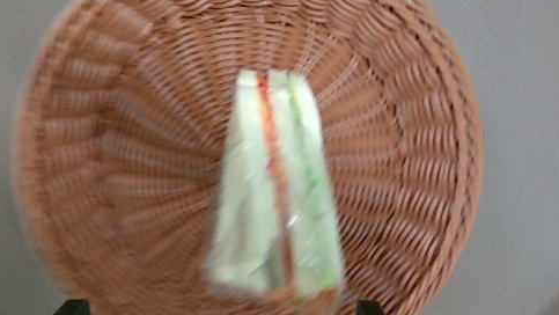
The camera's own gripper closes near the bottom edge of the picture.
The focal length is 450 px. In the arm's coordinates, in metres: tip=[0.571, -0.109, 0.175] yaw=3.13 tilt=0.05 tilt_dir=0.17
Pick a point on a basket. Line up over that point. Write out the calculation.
Basket: pixel (126, 104)
Where the gripper would land: (242, 239)
Error right in the image ≈ -0.088 m
Error up in the image ≈ 0.067 m
Image right, in the arm's axes = (cos(yaw), sin(yaw)) = (cos(3.13), sin(3.13)) = (-1.000, 0.012)
Image up, in the arm's axes = (-sin(yaw), cos(yaw)) = (-0.012, -1.000)
Move = error right × image right + error up × image up = -0.088 × (-1.000, 0.012) + 0.067 × (-0.012, -1.000) = (0.087, -0.068) m
Target = tip + move = (0.571, -0.109) + (0.087, -0.068) = (0.658, -0.177) m
Length of the move = √(0.087² + (-0.068)²) = 0.110 m
Lined up already (within 0.02 m)? 0.110 ≥ 0.02, so no
